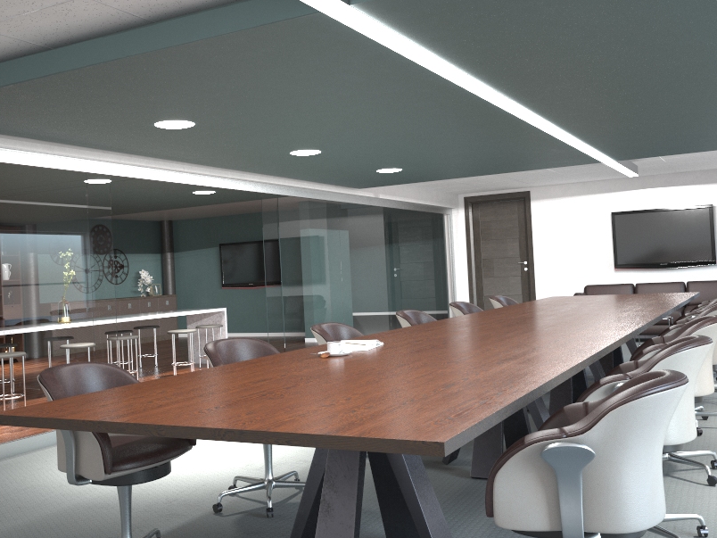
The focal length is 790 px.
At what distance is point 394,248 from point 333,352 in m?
7.10

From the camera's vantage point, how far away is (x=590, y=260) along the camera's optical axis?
11.5 meters

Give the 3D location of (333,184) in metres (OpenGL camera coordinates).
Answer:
(-0.27, 0.93, -8.64)

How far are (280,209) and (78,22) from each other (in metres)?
4.63

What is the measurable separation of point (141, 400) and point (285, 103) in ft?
8.28

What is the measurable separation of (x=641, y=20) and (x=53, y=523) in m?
3.34

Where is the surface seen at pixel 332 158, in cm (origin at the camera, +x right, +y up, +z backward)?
(-22, 94, -670)

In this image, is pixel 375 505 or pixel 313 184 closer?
pixel 375 505

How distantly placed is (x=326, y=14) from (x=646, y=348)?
212 centimetres

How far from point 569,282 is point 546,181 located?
158 cm

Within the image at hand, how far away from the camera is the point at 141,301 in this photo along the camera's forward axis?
45.4ft

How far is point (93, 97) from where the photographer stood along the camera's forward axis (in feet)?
13.3

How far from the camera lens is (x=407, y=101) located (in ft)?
15.1

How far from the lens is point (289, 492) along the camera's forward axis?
3.87 meters

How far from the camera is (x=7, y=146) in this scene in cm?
497

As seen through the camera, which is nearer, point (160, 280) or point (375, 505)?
point (375, 505)

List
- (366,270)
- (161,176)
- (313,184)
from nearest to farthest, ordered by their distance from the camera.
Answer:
(161,176) → (313,184) → (366,270)

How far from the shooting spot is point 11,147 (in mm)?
5009

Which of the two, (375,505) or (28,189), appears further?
(28,189)

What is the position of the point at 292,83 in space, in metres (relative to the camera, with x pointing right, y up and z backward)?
(-0.34, 0.94, -4.01)

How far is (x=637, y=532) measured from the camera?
1983 millimetres

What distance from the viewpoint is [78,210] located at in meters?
5.58

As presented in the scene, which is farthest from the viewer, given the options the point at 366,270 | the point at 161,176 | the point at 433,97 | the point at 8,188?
the point at 366,270
